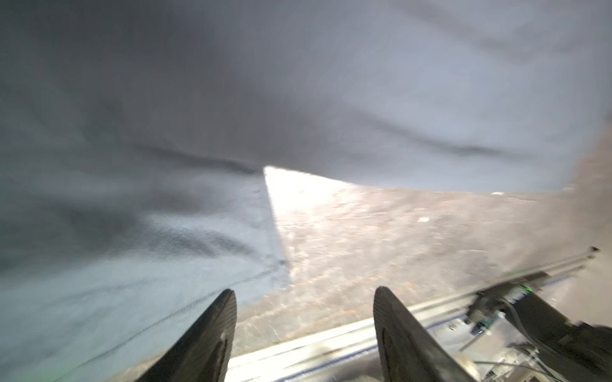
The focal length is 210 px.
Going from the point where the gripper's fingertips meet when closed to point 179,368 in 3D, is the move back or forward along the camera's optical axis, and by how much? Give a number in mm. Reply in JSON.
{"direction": "back", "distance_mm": 37}

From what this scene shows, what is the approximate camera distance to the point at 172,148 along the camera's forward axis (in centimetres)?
10.4

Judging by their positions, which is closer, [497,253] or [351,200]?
[351,200]

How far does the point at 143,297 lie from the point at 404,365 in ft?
0.490

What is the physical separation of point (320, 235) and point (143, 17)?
0.147 m

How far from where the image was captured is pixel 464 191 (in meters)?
0.204

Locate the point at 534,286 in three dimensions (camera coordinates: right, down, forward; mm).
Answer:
(392, 169, 368)

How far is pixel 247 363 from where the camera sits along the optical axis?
0.207 metres

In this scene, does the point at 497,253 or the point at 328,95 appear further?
the point at 497,253

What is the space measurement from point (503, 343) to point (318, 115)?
763 mm

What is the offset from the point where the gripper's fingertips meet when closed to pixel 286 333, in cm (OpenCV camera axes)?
(-1.8, 8.6, 11.3)

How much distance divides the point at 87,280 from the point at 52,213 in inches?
1.63

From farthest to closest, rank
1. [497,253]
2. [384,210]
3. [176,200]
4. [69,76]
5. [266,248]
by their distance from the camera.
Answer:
[497,253] > [384,210] > [266,248] > [176,200] > [69,76]

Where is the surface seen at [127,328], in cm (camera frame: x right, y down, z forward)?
(-11.7, 8.9, 14.0)

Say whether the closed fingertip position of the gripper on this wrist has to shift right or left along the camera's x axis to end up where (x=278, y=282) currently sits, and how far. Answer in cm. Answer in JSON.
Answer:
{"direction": "left", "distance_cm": 2.1}

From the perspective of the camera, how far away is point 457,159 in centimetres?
17.9

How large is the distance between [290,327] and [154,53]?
22.0cm

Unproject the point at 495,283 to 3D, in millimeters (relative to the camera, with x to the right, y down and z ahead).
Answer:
(304, 153, 344)

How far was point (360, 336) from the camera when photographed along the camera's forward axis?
26.1 centimetres

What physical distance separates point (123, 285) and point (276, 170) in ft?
0.362

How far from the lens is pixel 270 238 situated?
14.9cm

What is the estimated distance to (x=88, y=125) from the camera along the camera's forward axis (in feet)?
0.296

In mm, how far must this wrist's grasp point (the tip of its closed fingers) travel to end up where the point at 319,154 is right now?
78

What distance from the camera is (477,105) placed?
156 mm

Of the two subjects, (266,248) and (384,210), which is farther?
(384,210)

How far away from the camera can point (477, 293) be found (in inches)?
13.25

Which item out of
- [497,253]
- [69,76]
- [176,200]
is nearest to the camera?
[69,76]
